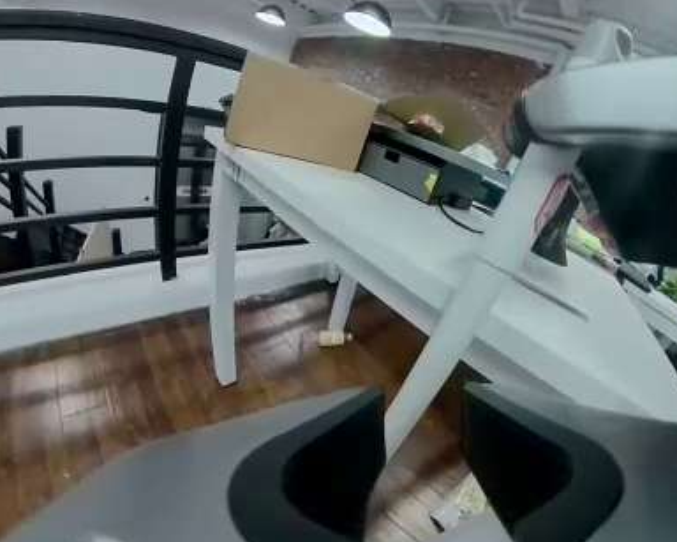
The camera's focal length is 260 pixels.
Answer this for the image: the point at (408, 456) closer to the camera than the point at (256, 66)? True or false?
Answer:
False.
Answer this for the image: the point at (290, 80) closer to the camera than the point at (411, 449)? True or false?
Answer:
True.
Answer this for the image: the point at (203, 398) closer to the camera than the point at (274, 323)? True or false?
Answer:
True.
